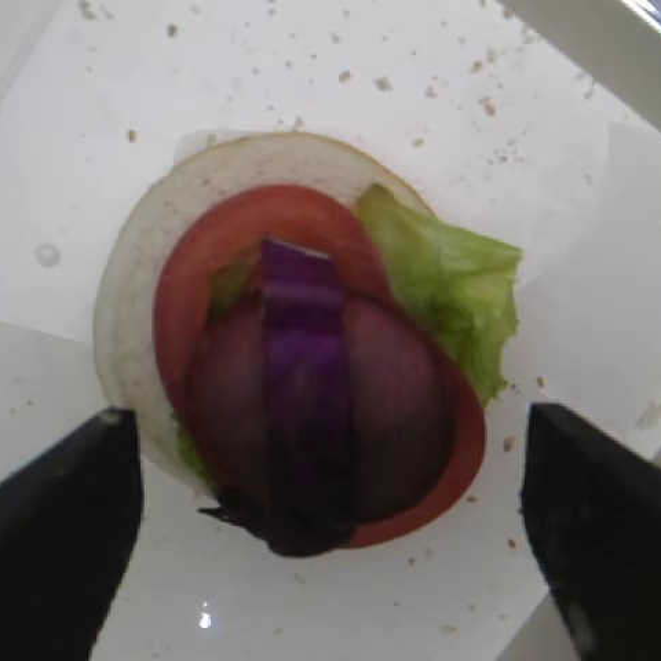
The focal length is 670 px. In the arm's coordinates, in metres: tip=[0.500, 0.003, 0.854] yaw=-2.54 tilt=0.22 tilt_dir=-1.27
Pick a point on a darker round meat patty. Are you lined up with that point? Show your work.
Darker round meat patty: pixel (398, 401)
Spot straight below the gripper: (329, 430)
Offset right in the picture ≈ 0.015 m
Offset up in the picture ≈ 0.004 m
Picture right, in the arm's axes = (cos(yaw), sin(yaw)) = (cos(-2.54), sin(-2.54)) = (-0.824, -0.566)
Picture up, in the arm's axes = (-sin(yaw), cos(yaw)) = (0.566, -0.824)
Move = offset right * picture right + offset up * picture up = 0.015 * (-0.824, -0.566) + 0.004 * (0.566, -0.824) = (-0.010, -0.012) m
New position = tip + move = (0.500, 0.003) + (-0.010, -0.012) = (0.490, -0.009) m
Distance to move = sqrt((-0.010)^2 + (-0.012)^2) = 0.016 m
Lined up (within 0.02 m)? 0.016 < 0.02, so yes
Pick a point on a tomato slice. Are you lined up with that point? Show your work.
Tomato slice: pixel (218, 248)
Spot straight below the gripper: (329, 430)
Offset right in the picture ≈ -0.022 m
Offset up in the picture ≈ 0.035 m
Picture right, in the arm's axes = (cos(yaw), sin(yaw)) = (cos(-2.54), sin(-2.54)) = (-0.824, -0.566)
Picture up, in the arm's axes = (-sin(yaw), cos(yaw)) = (0.566, -0.824)
Move = offset right * picture right + offset up * picture up = -0.022 * (-0.824, -0.566) + 0.035 * (0.566, -0.824) = (0.038, -0.016) m
New position = tip + move = (0.500, 0.003) + (0.038, -0.016) = (0.538, -0.013) m
Distance to move = sqrt(0.038^2 + (-0.016)^2) = 0.041 m
Lined up (within 0.02 m)? 0.041 >= 0.02, so no
